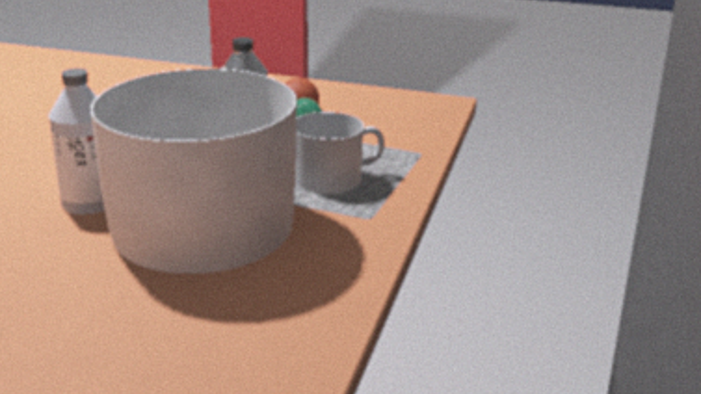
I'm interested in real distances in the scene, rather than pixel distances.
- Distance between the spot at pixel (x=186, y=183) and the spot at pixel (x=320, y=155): 242 mm
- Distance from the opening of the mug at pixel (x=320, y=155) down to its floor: 73 mm
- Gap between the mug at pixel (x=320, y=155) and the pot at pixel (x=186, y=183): 36 mm
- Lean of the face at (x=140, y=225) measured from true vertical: 3°
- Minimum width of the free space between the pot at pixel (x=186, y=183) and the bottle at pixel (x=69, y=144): 15 mm
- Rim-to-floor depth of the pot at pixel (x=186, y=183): 155 mm
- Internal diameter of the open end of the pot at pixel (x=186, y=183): 222 mm
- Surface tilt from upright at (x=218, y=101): 1°
